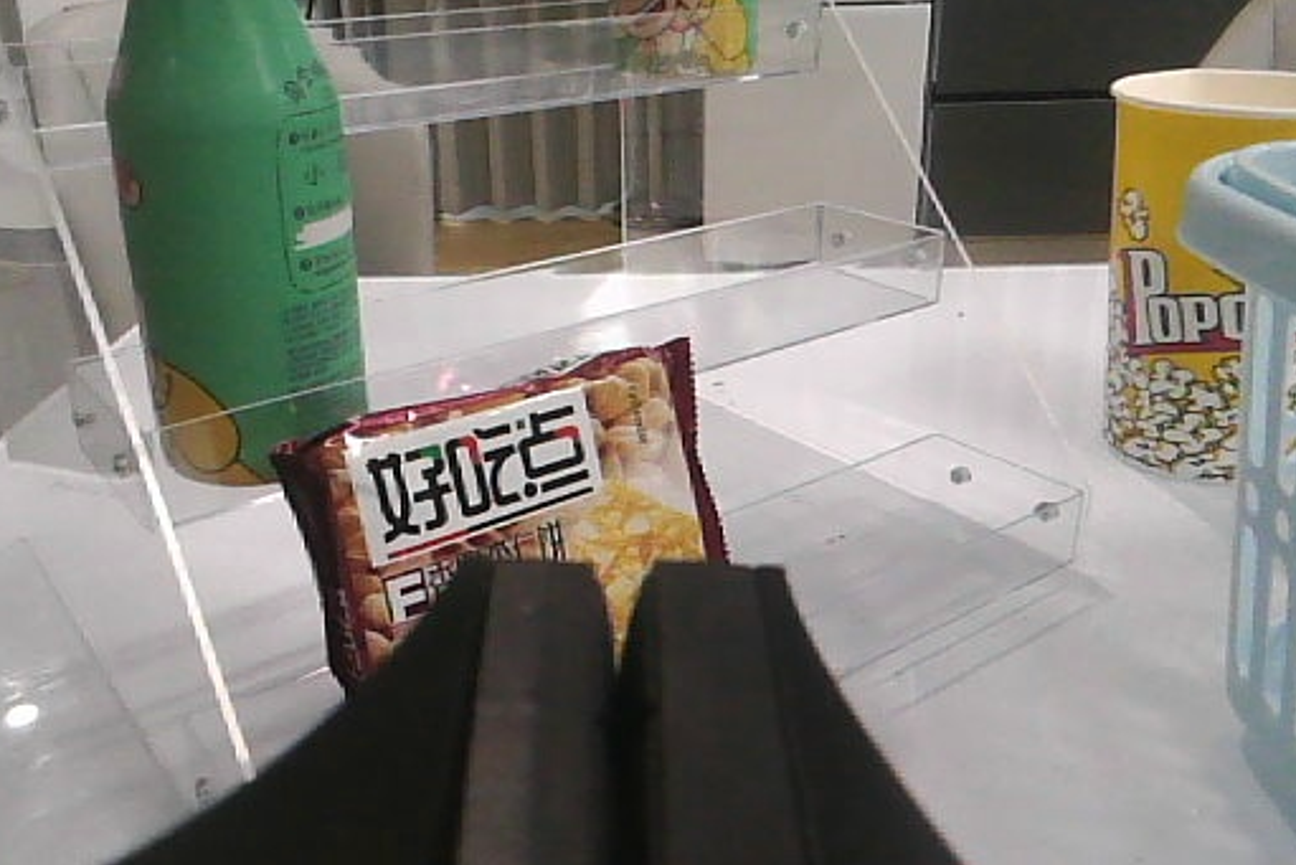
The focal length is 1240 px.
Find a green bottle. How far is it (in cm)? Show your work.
Pixel: (224, 105)
Edge pixels: (116, 160), (342, 127)
Apparent span = √((342 − 116)² + (160 − 127)²) = 228 px
Real span ≈ 6.3 cm
Depth = focal length × real span ÷ apparent span = 1240 × 6.3 ÷ 228 = 34.3 cm
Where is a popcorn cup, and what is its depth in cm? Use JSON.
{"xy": [1175, 320], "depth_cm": 57.1}
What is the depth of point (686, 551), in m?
0.408
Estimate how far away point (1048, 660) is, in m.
0.460
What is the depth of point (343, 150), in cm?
37.5
